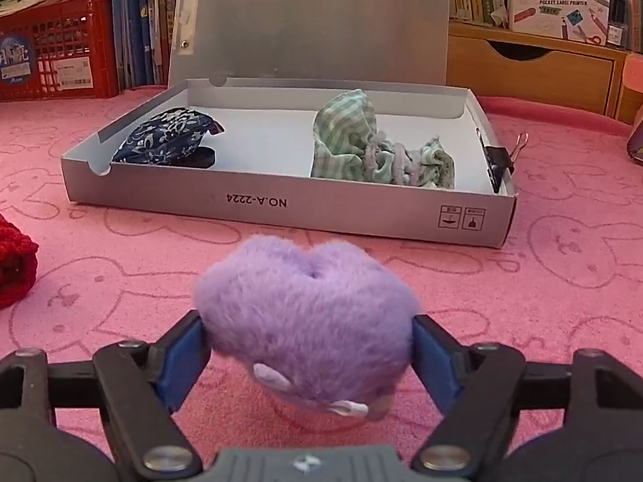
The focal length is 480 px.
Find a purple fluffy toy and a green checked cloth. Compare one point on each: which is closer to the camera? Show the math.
Purple fluffy toy: pixel (318, 324), depth ≈ 11.7 cm
Green checked cloth: pixel (350, 149), depth ≈ 28.3 cm
Depths: 11.7 < 28.3
Closer to the camera: purple fluffy toy
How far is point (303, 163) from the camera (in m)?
0.363
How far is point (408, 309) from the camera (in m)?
0.127
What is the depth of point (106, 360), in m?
0.087
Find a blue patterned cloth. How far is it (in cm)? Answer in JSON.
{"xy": [166, 137], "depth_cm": 32.3}
